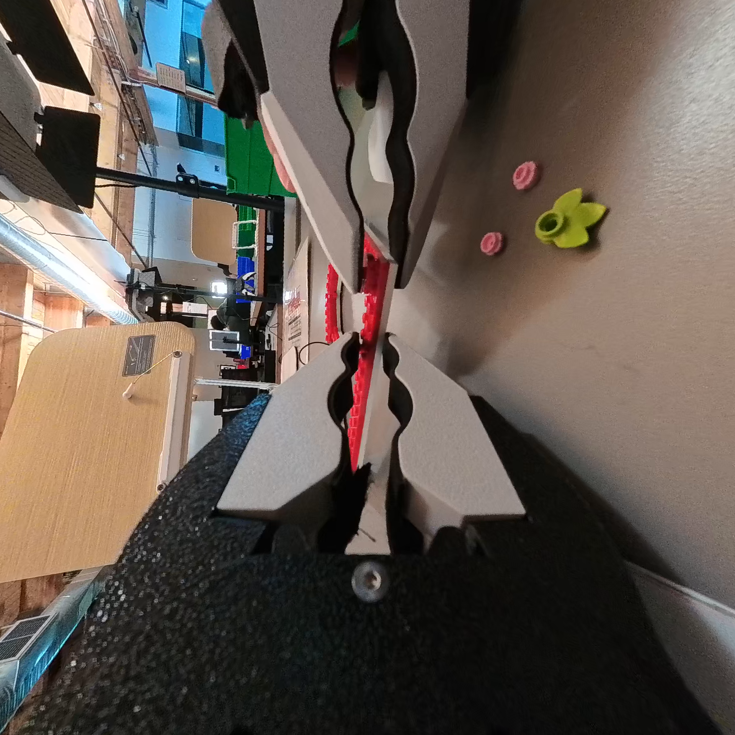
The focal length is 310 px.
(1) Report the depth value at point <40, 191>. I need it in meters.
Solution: approximately 0.450 meters
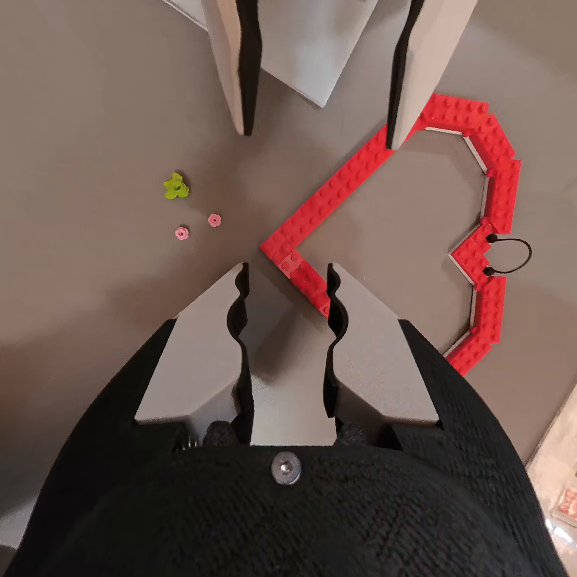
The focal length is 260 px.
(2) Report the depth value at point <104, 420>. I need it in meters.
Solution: approximately 0.062 meters
